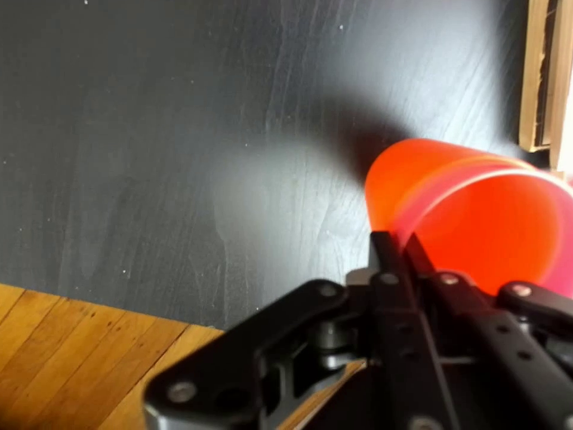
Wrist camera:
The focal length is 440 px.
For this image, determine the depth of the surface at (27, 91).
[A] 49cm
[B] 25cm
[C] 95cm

B

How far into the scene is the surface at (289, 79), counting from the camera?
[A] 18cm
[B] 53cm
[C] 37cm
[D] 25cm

D

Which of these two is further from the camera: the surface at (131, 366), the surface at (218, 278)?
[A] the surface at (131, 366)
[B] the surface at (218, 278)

A

